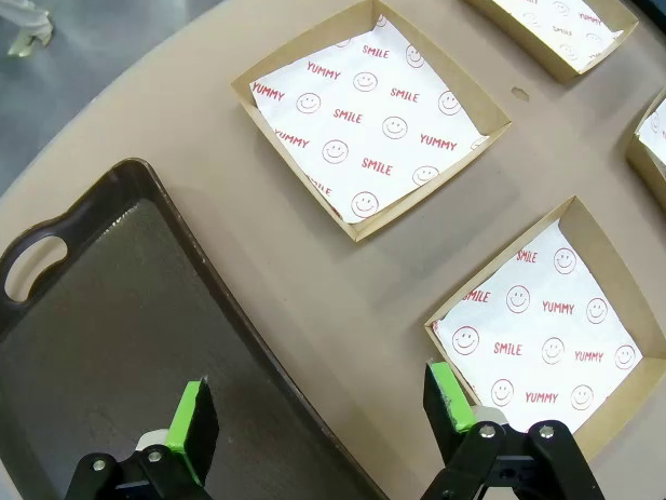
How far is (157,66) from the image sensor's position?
0.30 meters

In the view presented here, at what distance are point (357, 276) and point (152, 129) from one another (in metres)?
0.20

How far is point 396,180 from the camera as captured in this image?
26.1 centimetres

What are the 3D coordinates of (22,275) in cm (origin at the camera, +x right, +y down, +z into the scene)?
(-27.6, 2.2, 27.0)

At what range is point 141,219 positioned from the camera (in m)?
0.27

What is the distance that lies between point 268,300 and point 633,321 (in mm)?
261

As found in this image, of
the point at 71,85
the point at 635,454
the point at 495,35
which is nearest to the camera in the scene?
the point at 635,454

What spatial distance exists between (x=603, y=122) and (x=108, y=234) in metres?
0.41

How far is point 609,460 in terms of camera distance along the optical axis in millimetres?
213

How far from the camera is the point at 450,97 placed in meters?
0.26

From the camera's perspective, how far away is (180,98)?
0.945 ft

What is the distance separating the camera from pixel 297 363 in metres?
0.24

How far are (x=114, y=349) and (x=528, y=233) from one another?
0.30m

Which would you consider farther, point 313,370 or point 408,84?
point 408,84

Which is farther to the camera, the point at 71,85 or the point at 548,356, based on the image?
the point at 71,85

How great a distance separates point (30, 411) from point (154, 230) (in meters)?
0.20

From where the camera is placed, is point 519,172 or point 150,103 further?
point 150,103

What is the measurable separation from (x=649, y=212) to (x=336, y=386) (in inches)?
11.10

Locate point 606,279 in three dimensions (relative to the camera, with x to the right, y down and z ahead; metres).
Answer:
(0.192, 0.020, 0.228)

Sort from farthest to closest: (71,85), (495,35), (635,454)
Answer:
(71,85) → (495,35) → (635,454)

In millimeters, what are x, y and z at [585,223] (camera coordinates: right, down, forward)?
(167, -18, 222)

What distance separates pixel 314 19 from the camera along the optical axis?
29.3 cm

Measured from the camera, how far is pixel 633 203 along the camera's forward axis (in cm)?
24.7
